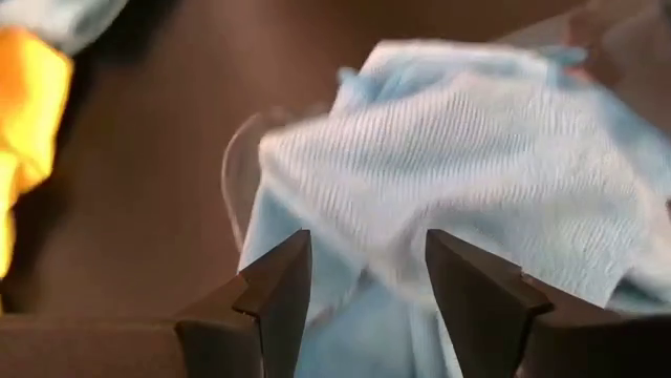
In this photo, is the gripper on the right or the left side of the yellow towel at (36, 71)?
Right
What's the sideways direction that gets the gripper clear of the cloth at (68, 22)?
Right
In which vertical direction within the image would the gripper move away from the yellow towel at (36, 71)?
Down
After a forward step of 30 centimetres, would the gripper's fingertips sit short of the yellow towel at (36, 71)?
No
